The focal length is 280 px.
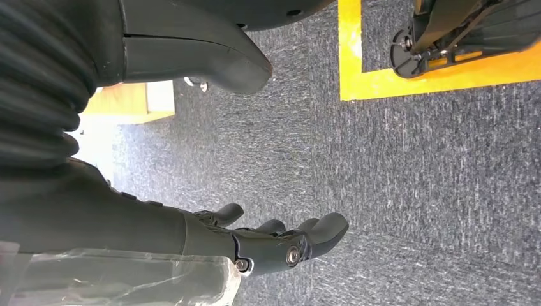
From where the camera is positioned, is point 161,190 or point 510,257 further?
point 161,190

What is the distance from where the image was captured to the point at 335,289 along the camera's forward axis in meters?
0.769

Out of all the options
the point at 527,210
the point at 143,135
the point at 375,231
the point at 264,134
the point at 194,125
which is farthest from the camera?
the point at 143,135

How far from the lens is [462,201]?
1.728ft

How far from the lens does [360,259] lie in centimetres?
70.5

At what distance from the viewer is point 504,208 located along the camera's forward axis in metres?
0.480

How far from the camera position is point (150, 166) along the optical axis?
6.039 feet

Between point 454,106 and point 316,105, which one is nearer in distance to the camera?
point 454,106

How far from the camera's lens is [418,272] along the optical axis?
59.8 centimetres

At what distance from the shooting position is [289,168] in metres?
0.871

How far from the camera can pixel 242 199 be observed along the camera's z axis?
108.3 cm

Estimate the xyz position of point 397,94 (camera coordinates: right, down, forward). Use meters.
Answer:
(0.282, -0.138, 0.601)

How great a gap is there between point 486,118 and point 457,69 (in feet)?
0.346

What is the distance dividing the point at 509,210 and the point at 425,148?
0.174 meters

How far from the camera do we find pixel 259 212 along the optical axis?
3.302ft

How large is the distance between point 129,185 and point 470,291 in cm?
234.0

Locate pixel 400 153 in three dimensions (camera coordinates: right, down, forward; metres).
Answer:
(0.290, -0.007, 0.608)

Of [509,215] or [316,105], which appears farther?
[316,105]

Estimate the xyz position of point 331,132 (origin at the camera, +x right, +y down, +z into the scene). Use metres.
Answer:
(0.166, -0.064, 0.740)

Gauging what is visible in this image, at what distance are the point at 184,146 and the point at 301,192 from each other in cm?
80.8

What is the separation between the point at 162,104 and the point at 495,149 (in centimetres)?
140.0

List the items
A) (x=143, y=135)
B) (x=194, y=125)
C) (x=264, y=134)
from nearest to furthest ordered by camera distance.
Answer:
1. (x=264, y=134)
2. (x=194, y=125)
3. (x=143, y=135)

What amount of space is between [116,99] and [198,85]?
0.433 meters
